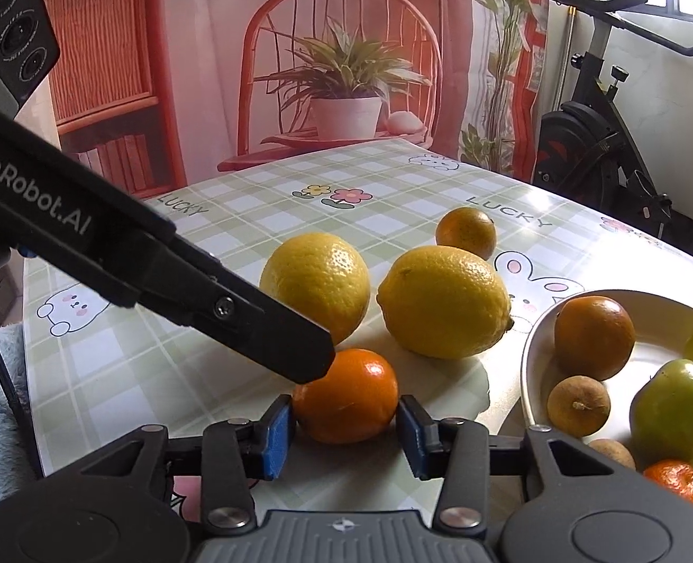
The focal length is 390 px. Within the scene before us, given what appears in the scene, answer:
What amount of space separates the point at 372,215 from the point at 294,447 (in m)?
0.245

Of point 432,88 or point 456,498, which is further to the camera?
point 432,88

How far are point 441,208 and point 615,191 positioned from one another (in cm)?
91.8

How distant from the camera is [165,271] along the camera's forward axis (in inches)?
2.93

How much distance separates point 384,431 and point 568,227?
0.304 m

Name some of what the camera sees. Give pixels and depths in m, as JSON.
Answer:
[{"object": "small orange", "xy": [347, 394], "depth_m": 0.124}]

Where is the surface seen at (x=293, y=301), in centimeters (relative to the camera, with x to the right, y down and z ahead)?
(-2.3, 0.9, 17.6)

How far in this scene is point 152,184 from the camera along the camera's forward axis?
615 mm

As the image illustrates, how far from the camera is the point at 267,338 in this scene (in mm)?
108

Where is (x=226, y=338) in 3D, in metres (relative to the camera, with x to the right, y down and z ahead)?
(-0.032, 0.015, 0.101)

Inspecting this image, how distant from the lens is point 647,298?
0.197 meters

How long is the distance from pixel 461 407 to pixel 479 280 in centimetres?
5.9

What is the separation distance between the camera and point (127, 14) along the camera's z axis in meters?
0.454

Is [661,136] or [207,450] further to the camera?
[661,136]

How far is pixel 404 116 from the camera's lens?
743 millimetres

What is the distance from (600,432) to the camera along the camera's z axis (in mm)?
145

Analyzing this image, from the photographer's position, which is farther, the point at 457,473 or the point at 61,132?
the point at 61,132

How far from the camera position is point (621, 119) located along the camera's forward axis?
85.5 centimetres
